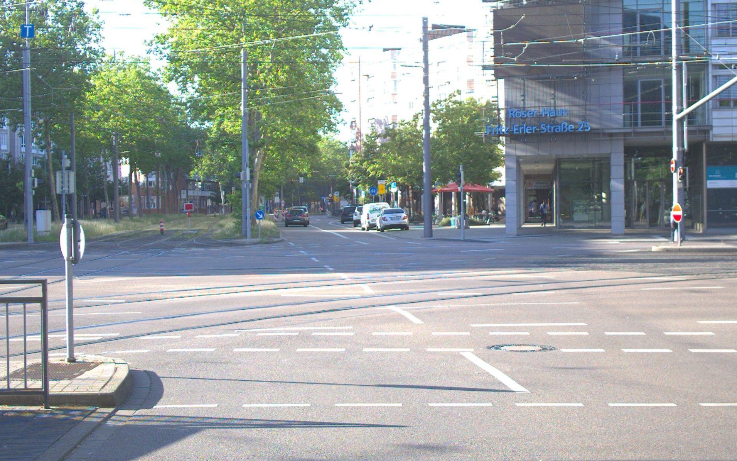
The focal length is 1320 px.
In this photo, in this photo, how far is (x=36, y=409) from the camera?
1003 cm

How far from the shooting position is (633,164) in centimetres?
6251

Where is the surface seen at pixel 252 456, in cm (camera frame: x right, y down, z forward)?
(-72, 140, 822)

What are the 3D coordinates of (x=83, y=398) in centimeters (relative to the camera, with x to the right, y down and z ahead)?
(-218, 128, 1014)

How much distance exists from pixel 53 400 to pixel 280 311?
32.3ft

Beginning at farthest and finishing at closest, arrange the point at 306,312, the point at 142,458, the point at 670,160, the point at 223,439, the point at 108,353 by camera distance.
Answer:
the point at 670,160, the point at 306,312, the point at 108,353, the point at 223,439, the point at 142,458

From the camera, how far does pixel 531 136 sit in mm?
64408

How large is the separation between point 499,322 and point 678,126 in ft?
150

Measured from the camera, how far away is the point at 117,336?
16516mm

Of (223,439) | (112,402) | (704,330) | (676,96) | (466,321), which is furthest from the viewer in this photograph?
(676,96)

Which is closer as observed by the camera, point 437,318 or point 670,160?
point 437,318

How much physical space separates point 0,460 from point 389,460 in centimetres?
237

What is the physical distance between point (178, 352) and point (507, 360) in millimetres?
3541

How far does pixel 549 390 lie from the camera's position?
11225 mm

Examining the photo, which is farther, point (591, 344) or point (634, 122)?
point (634, 122)

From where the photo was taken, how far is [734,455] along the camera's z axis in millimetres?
8269

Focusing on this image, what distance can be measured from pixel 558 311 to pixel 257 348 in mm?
6087

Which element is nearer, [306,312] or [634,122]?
[306,312]

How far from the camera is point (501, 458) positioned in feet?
26.9

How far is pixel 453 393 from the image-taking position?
11.1m

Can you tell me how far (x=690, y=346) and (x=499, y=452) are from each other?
22.6 feet

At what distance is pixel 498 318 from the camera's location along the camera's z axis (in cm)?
1816

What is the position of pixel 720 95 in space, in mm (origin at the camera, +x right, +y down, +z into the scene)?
(16400, -6228, 61577)
